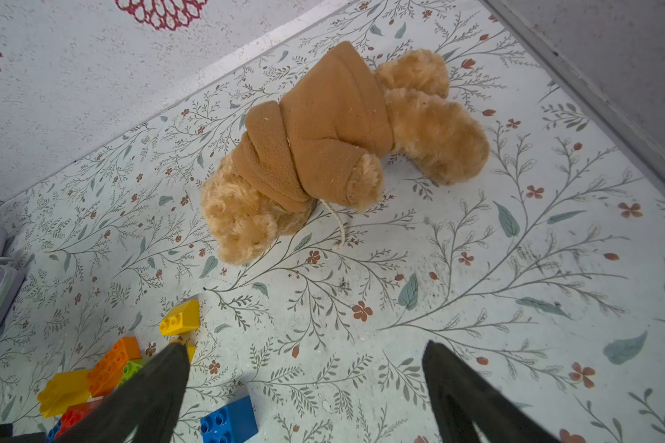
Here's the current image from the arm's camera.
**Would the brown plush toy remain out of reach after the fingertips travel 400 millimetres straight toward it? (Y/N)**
N.

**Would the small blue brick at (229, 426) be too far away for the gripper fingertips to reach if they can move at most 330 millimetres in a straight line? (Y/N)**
N.

